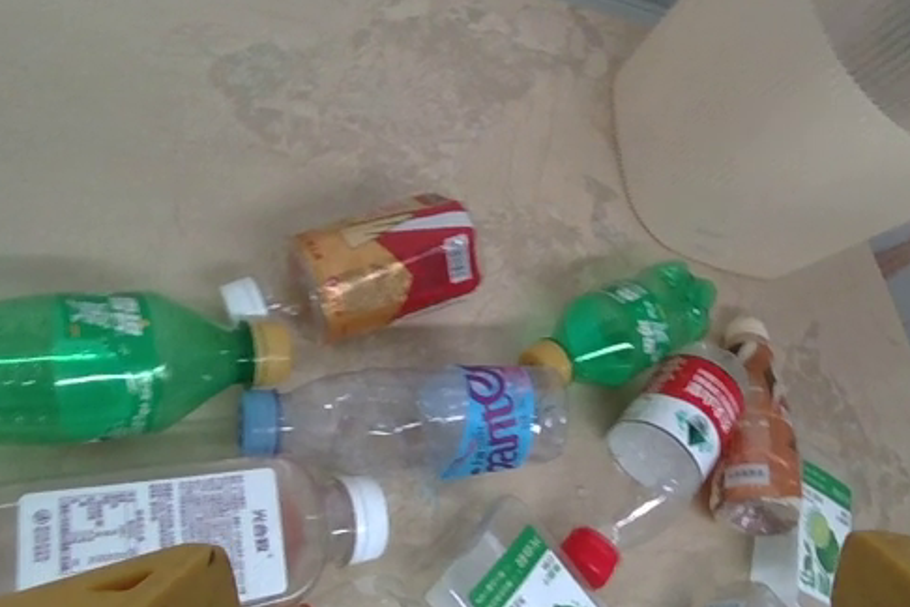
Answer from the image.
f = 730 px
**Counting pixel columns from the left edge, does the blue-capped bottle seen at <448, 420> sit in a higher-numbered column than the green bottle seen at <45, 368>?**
yes

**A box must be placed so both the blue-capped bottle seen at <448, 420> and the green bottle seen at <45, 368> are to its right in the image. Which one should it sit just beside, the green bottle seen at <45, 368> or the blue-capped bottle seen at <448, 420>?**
the green bottle

